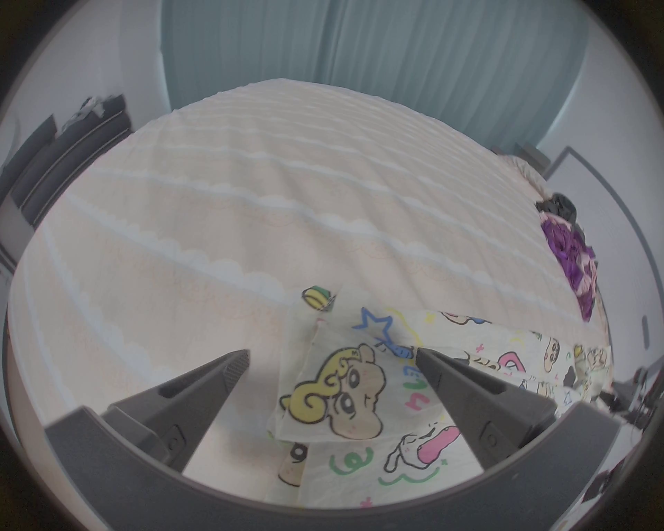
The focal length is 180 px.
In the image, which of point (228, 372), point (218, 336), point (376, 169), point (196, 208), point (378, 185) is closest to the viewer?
point (228, 372)

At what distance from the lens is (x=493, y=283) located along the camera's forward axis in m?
0.148

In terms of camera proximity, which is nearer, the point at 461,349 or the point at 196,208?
the point at 461,349

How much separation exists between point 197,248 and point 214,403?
0.106m

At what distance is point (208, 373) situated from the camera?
0.186 feet

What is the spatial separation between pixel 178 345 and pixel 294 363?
0.071 meters

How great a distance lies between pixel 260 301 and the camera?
0.346ft

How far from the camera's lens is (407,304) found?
0.119m

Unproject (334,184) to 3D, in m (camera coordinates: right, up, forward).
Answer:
(0.004, 0.086, 0.181)

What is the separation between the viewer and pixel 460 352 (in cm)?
10.2

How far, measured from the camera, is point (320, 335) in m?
0.091

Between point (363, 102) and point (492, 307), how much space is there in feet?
2.471

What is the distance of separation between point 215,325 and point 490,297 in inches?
8.96

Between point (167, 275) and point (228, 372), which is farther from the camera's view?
point (167, 275)

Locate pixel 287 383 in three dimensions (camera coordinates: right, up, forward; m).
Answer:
(-0.022, -0.061, 0.082)

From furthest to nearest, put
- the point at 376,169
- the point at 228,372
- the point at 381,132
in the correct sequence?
the point at 381,132
the point at 376,169
the point at 228,372

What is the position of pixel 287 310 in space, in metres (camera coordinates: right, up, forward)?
(-0.026, -0.027, 0.106)

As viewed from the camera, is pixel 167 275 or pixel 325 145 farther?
pixel 325 145

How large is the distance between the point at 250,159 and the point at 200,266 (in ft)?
0.486

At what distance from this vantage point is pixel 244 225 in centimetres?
13.3

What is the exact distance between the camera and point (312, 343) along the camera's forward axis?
9.0 cm

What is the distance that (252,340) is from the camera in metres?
0.093

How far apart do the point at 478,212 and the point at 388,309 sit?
259 mm
